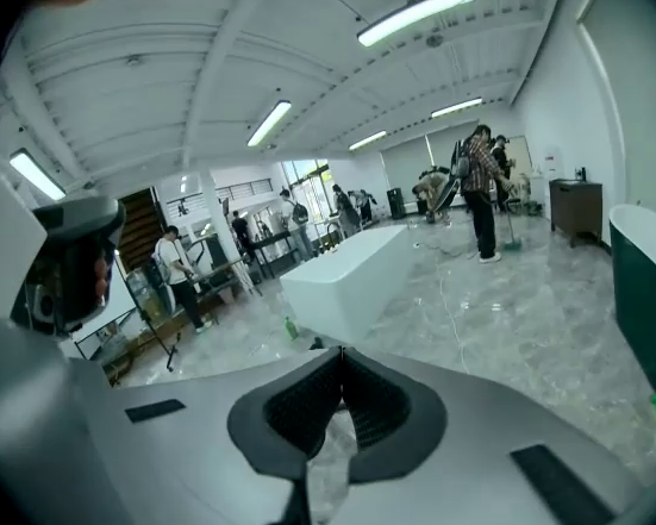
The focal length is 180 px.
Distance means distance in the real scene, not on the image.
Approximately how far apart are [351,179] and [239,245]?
3752 millimetres

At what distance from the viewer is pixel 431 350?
1.017 meters

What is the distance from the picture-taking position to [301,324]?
5.961 ft

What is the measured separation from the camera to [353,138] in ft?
14.118

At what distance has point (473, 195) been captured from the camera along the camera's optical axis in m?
1.511

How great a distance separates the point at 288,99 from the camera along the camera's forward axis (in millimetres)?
2203

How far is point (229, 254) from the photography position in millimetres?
3500

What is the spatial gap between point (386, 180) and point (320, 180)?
1.925 m

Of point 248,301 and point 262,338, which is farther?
point 248,301

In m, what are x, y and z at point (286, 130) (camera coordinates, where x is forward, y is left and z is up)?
(3.093, 0.858, 2.603)

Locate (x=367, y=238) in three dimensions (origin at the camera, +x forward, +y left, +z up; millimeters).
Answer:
(2030, -449, 273)

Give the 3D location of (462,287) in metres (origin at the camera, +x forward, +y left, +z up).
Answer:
(1.456, -1.273, -0.241)

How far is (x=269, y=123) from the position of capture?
224.2 cm

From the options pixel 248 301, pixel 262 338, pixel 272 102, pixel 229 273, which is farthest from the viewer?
pixel 229 273

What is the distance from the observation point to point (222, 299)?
338.2cm

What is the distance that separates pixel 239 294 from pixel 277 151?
3451 mm

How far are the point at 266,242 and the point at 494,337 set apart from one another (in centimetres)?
383.9

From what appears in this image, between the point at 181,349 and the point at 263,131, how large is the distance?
3.452 meters

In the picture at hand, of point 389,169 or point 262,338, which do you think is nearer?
point 262,338

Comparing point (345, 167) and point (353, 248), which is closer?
point (353, 248)

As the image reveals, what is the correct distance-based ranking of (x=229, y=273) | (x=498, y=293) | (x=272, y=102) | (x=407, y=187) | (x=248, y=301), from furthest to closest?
(x=407, y=187)
(x=229, y=273)
(x=248, y=301)
(x=272, y=102)
(x=498, y=293)

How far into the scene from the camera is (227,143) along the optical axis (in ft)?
9.497

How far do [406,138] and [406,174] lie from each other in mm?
999
